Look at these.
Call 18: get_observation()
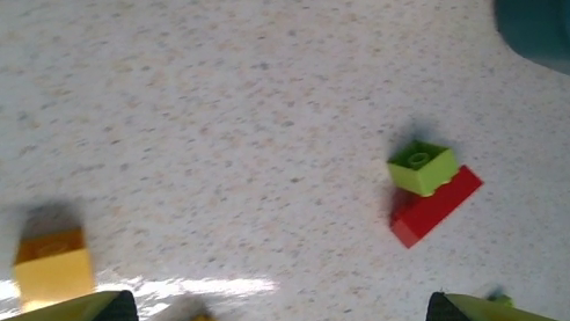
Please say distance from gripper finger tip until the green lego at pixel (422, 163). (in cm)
Roughly 22.9 cm.
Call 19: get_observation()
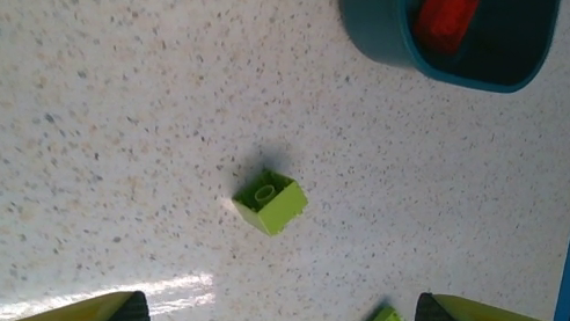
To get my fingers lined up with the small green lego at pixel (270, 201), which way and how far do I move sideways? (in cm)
For the small green lego at pixel (270, 201): 0.7 cm left.
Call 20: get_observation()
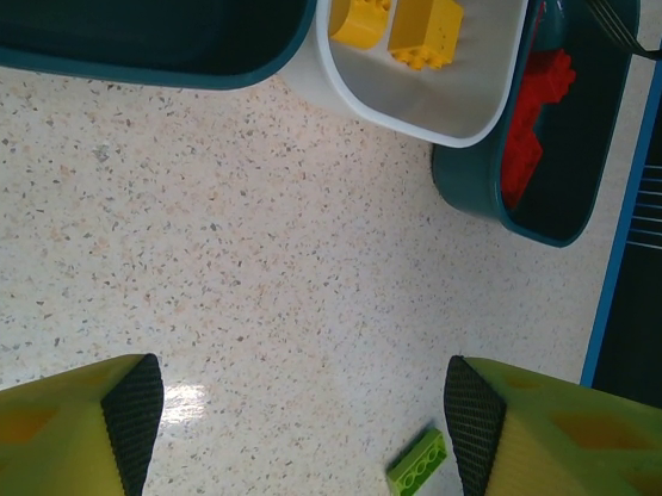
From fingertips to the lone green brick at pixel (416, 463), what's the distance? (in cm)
It's 37.0 cm.
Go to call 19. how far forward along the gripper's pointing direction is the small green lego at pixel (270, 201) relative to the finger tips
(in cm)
About 15.1 cm.
